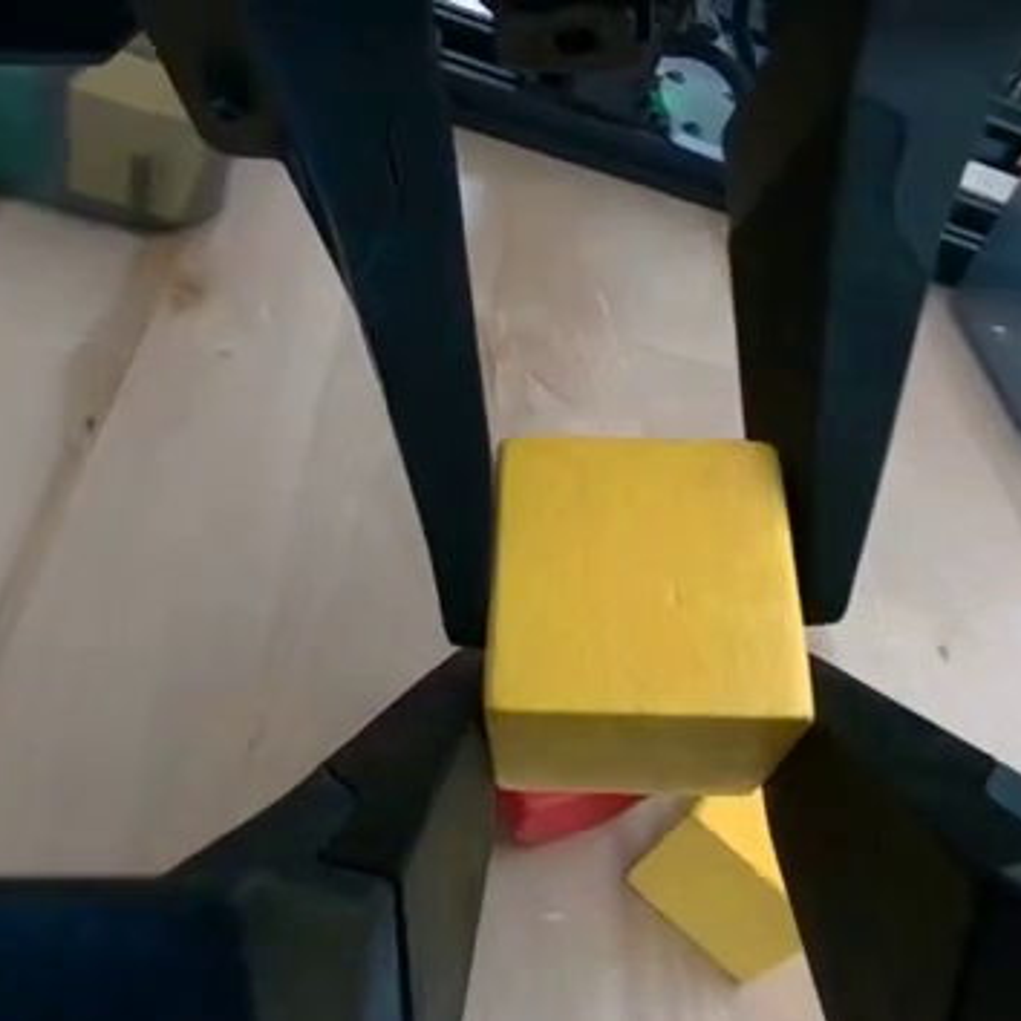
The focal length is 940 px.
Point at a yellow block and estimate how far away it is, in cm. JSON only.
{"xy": [650, 702], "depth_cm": 8.4}
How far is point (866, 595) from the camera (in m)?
0.265
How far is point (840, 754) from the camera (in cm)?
7.8
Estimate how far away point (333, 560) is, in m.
0.210
